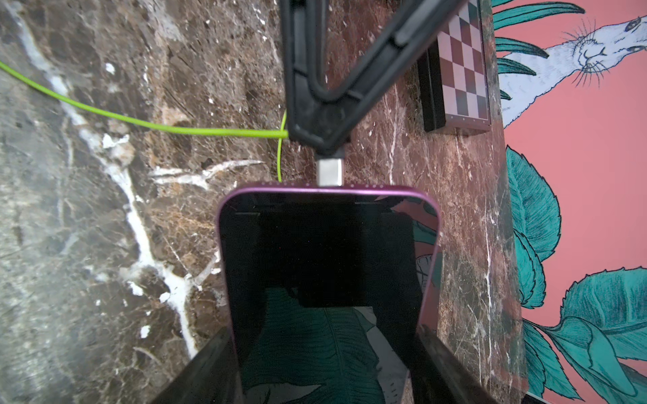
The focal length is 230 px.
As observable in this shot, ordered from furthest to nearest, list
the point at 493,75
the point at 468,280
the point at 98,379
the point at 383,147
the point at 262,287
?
the point at 493,75 > the point at 468,280 > the point at 383,147 > the point at 98,379 > the point at 262,287

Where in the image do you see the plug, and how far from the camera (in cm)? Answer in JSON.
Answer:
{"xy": [329, 172], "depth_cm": 6.9}

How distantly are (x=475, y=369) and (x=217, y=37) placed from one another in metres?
0.524

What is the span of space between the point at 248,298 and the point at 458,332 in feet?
1.234

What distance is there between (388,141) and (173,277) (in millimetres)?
238

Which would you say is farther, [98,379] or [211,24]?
[211,24]

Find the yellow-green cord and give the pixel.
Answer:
[140, 122]

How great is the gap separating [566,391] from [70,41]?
34.32 inches

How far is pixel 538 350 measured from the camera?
50.6 centimetres

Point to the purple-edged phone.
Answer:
(326,262)

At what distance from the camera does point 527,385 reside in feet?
1.620

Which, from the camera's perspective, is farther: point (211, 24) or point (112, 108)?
point (211, 24)

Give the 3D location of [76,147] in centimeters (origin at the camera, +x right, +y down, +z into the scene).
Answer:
(-13.1, -3.0, 12.1)

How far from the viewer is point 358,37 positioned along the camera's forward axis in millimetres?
241

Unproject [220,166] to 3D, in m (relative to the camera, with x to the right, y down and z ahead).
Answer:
(-0.071, -0.027, 0.161)

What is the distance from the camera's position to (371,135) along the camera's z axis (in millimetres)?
248

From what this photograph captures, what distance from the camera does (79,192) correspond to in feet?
0.398

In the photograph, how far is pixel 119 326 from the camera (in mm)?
128

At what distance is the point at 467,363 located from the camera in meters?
0.351

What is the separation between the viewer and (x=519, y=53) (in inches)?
18.05
